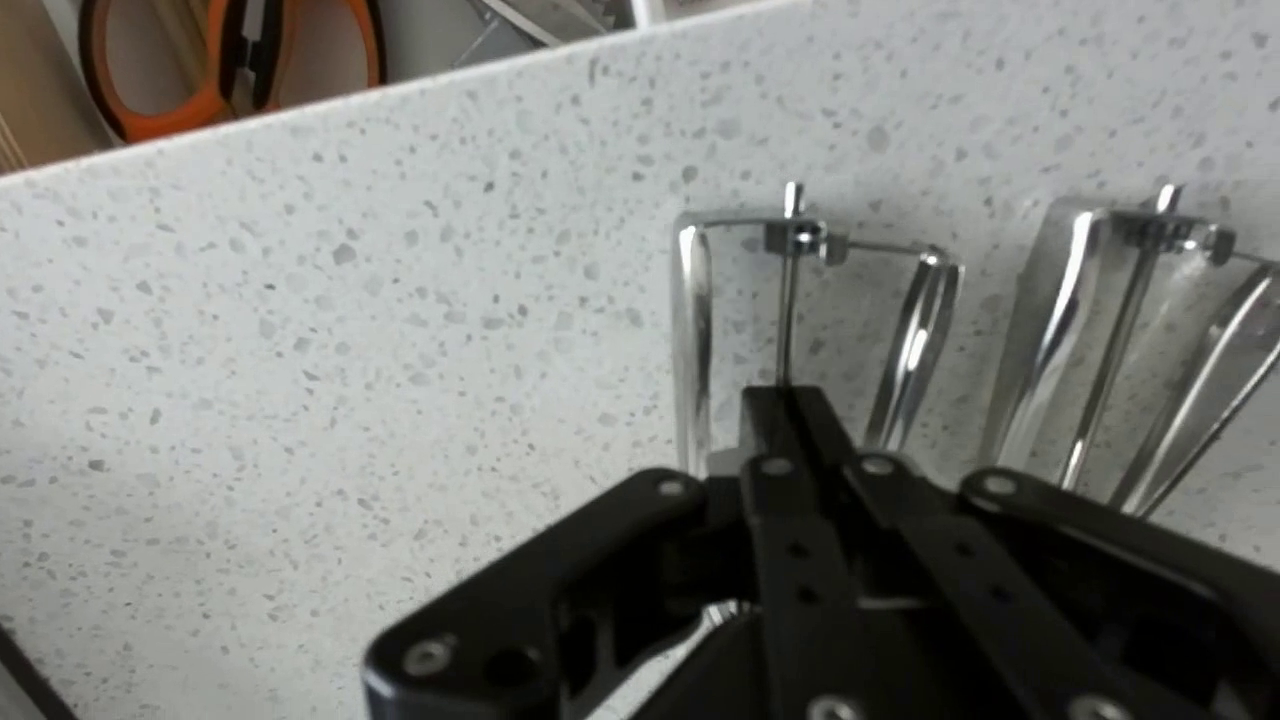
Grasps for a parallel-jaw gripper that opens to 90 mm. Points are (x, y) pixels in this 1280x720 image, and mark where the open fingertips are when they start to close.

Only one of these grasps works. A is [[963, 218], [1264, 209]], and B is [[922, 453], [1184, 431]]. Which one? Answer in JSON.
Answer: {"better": "A", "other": "blocked"}

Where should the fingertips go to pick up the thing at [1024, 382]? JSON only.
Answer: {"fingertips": [[961, 326], [1152, 347]]}

